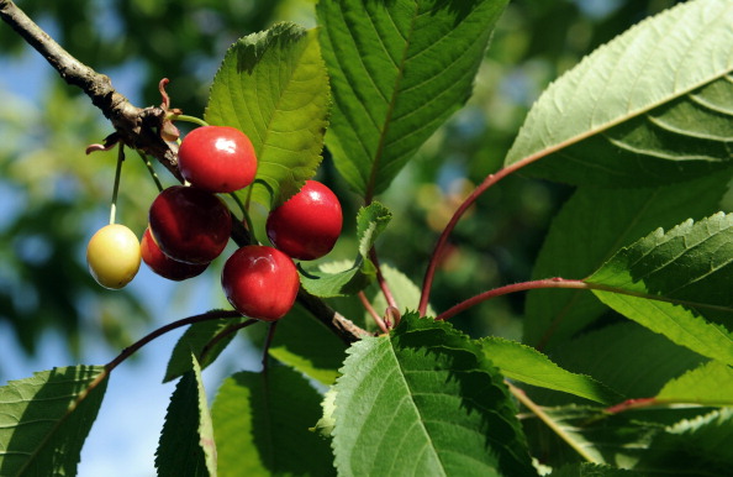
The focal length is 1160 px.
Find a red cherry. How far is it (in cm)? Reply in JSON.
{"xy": [190, 224], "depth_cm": 26.3}
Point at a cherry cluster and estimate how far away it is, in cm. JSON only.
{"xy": [210, 230], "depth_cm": 26.7}
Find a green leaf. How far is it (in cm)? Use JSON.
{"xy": [600, 241], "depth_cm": 33.6}
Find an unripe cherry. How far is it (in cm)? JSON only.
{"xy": [114, 256], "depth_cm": 28.4}
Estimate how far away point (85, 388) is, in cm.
29.8
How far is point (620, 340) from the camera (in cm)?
33.9
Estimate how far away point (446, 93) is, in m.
0.313
